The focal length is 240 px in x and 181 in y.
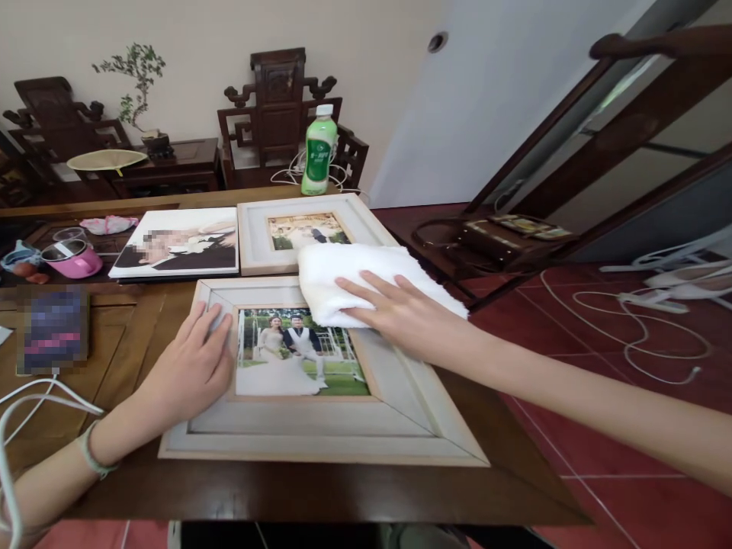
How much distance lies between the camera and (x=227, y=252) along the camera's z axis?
354 mm

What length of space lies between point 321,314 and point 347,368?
8.0 cm

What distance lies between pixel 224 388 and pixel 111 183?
1182 millimetres

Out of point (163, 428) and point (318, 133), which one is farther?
point (318, 133)

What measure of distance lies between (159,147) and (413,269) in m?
1.186

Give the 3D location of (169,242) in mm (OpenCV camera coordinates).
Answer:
(-317, -78, 333)

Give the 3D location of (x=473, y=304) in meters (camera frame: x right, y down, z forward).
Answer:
(0.444, 0.186, 1.467)

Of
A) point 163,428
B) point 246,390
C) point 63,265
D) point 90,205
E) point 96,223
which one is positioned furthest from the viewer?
point 90,205

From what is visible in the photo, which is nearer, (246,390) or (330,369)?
(246,390)

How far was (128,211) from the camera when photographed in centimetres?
47.9

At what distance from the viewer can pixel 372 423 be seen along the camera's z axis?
23.6cm

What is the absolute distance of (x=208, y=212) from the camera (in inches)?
16.84

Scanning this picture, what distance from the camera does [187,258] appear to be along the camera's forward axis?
31.5 cm

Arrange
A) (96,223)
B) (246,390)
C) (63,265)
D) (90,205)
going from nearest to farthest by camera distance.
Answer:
(246,390) < (63,265) < (96,223) < (90,205)

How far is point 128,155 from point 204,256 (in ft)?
3.303

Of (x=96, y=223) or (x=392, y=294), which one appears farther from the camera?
(x=96, y=223)

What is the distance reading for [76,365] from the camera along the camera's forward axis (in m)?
0.180

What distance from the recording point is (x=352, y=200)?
0.567m

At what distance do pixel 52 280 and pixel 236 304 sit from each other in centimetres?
44.7

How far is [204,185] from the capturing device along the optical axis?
898 mm

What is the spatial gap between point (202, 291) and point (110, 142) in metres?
1.463

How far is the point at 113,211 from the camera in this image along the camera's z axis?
18.54 inches

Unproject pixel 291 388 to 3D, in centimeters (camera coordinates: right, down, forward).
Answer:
(-6.8, 15.5, 24.2)
